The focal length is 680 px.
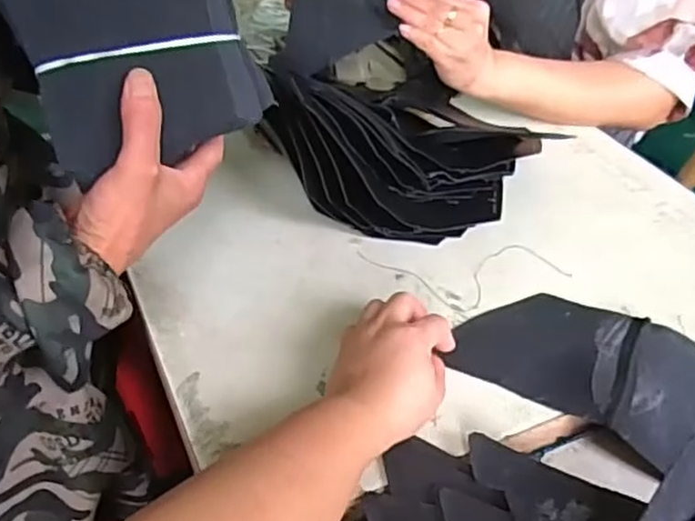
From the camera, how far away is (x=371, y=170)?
62.6 cm

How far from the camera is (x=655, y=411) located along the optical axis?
50.1cm

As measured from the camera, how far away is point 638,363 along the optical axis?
1.716ft

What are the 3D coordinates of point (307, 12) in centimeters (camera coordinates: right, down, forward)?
(-4.1, -24.1, 66.4)

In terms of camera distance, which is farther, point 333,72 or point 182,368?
point 333,72

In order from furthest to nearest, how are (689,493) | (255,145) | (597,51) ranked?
(597,51) > (255,145) > (689,493)

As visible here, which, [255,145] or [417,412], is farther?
[255,145]

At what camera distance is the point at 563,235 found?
2.150 ft

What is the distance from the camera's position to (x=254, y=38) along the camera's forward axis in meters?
0.954

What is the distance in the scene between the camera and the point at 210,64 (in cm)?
39.4

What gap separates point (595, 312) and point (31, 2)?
464 mm

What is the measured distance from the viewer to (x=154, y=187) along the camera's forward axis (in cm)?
38.5

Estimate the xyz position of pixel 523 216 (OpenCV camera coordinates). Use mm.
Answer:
(164, -41, 663)

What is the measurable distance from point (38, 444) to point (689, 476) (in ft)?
1.504

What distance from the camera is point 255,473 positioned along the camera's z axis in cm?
34.4

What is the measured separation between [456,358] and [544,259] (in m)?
0.156

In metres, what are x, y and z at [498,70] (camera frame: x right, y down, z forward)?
(0.162, -0.207, 0.763)

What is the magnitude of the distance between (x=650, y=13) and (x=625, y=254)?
309mm

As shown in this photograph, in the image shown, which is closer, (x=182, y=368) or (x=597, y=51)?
(x=182, y=368)

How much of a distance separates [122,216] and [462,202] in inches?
14.89

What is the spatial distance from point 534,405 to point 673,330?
13.7 cm

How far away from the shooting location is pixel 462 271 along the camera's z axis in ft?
2.012

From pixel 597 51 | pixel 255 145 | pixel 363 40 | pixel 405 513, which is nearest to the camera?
pixel 405 513
